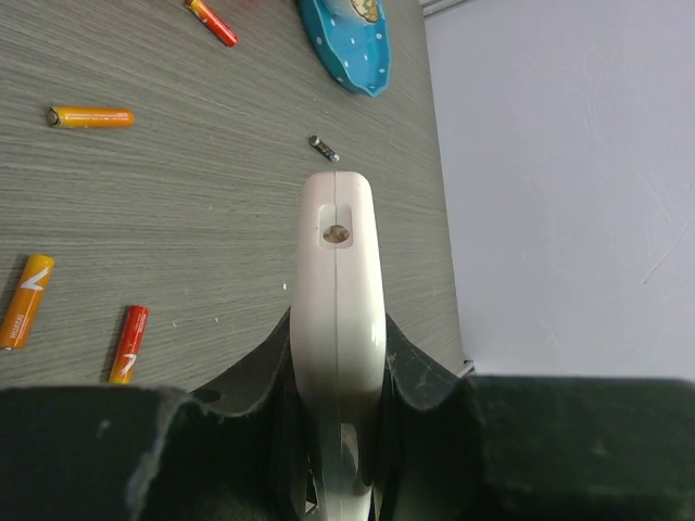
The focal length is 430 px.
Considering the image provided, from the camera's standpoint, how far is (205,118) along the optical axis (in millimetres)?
303

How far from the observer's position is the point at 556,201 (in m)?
0.761

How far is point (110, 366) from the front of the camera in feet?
0.738

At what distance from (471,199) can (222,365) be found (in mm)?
658

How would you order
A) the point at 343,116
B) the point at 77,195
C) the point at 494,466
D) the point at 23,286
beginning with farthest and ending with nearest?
the point at 343,116
the point at 77,195
the point at 23,286
the point at 494,466

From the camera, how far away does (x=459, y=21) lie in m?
0.834

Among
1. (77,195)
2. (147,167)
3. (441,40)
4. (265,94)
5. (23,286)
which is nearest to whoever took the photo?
(23,286)

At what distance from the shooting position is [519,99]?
30.86 inches

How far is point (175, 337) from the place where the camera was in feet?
0.860

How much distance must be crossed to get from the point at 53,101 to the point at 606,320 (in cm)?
81.1

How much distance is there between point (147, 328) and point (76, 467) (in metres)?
0.233

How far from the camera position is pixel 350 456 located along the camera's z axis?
0.095 meters

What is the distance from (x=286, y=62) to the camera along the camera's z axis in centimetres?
40.1

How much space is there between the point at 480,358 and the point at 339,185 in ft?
2.645

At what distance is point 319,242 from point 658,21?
0.869 meters

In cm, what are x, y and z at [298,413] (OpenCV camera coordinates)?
(-1.0, 2.9, 8.2)

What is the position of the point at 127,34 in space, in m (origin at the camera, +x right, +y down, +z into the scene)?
(-0.134, -0.139, 0.256)

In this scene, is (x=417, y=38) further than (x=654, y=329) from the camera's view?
Yes

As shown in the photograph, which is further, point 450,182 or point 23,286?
point 450,182

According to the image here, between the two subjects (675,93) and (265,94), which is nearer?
(265,94)

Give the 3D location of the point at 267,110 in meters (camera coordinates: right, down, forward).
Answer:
(-0.070, -0.132, 0.367)

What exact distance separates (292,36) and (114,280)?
0.998ft

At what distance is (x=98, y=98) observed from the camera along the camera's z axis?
0.235 m
